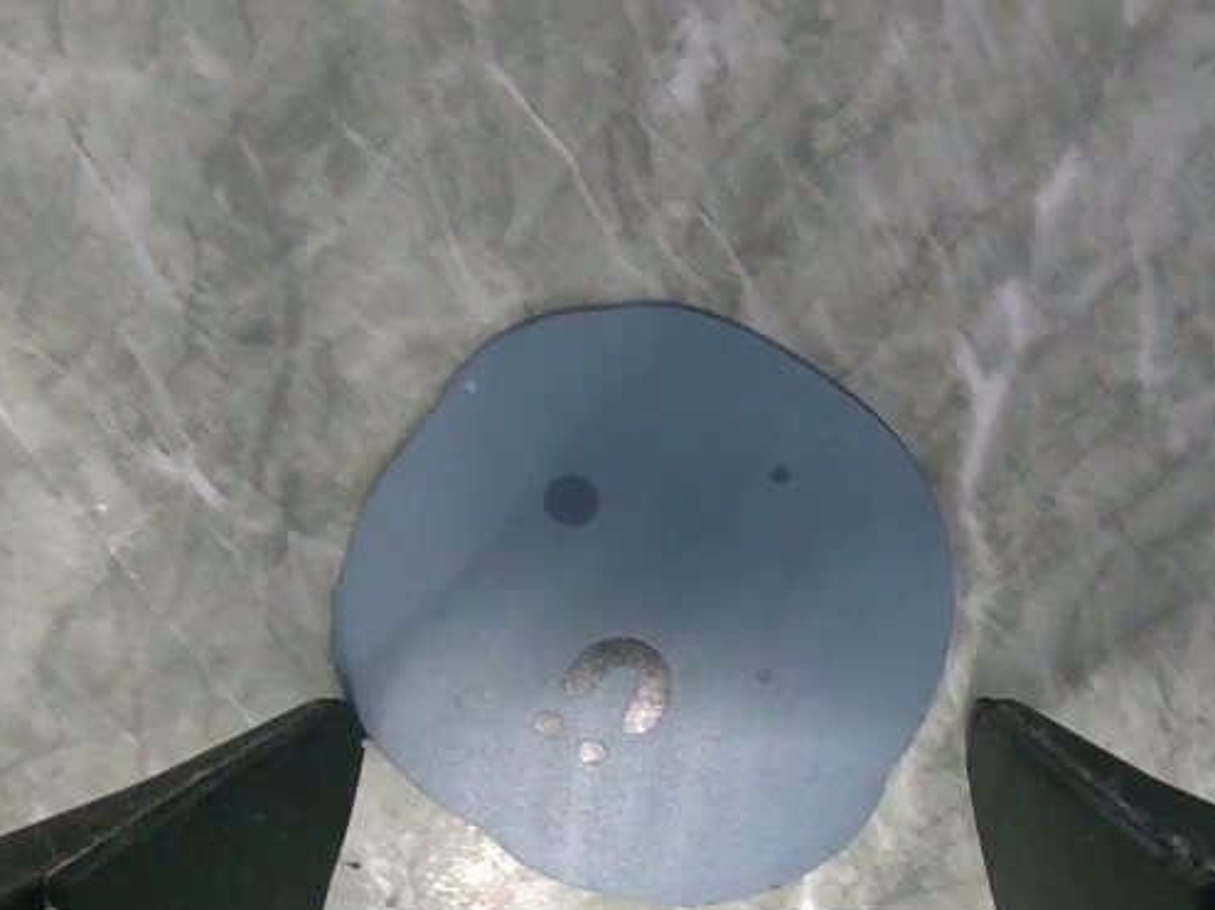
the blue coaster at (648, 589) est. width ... 8.2 centimetres
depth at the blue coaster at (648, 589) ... 14.5 centimetres
